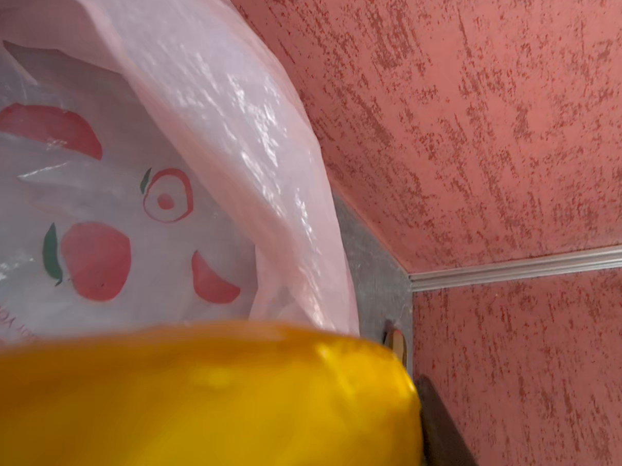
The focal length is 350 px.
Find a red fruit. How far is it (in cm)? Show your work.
Location: (95, 248)
Opposite edges: (95, 222), (95, 300)
Size in the image = 300 − 222 = 78 px
Real size ≈ 5.6 cm
Distance = focal length × real size ÷ size in the image = 350 × 5.6 ÷ 78 = 25.1 cm
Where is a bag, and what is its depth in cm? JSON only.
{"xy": [95, 175], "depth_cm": 27.8}
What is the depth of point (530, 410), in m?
0.712
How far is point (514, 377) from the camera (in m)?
0.754
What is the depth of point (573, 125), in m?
0.496
